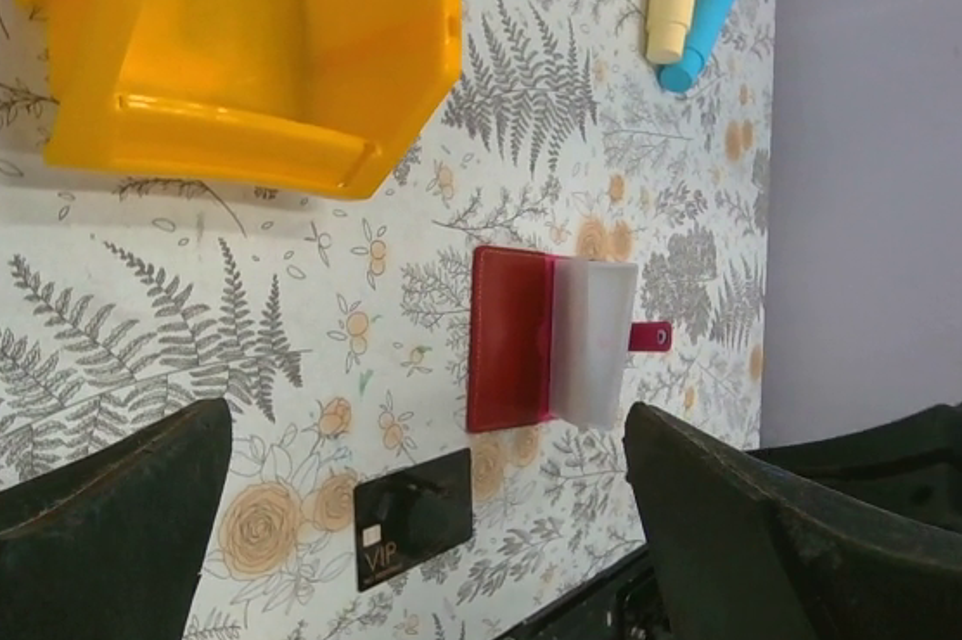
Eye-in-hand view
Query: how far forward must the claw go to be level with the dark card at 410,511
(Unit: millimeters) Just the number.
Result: 73
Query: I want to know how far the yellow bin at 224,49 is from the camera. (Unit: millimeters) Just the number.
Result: 255
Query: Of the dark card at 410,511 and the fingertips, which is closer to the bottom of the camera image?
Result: the dark card at 410,511
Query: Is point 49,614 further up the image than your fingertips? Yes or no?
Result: no
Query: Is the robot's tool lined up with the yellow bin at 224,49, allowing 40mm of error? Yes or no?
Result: no
